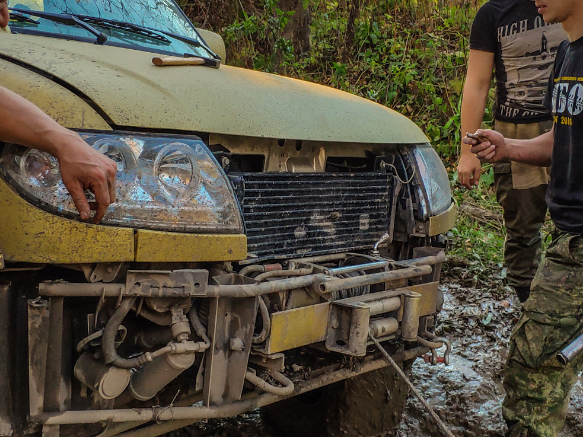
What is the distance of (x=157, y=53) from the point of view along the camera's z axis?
8.65ft

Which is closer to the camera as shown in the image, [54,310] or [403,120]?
[54,310]

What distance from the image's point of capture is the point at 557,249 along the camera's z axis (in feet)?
7.83

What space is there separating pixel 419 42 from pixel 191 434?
6.56 meters

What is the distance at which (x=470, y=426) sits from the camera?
10.4 feet

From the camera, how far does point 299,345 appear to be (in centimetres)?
203

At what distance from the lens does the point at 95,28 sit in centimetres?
261

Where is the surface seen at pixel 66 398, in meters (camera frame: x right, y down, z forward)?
(-0.60, 0.48, 1.81)

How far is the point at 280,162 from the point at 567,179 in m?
1.06

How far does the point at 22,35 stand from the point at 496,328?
307 cm

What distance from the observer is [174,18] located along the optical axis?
313 centimetres

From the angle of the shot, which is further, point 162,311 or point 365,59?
point 365,59

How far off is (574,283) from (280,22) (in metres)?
6.25

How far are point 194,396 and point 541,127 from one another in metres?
2.59

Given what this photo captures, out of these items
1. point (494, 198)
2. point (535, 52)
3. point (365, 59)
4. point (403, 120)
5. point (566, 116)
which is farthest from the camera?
point (365, 59)

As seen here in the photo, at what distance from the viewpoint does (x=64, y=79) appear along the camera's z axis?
1.93m

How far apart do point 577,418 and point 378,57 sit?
6.10 meters

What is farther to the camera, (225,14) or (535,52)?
(225,14)

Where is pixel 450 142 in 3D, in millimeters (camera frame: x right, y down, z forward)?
(1722, -827, 7163)

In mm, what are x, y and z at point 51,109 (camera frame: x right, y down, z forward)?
(-644, -294, 1822)

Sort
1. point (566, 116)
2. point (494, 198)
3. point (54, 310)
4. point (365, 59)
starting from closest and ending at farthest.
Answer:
point (54, 310) → point (566, 116) → point (494, 198) → point (365, 59)

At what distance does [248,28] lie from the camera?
8.29 m

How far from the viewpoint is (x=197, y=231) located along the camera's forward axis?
6.12 feet
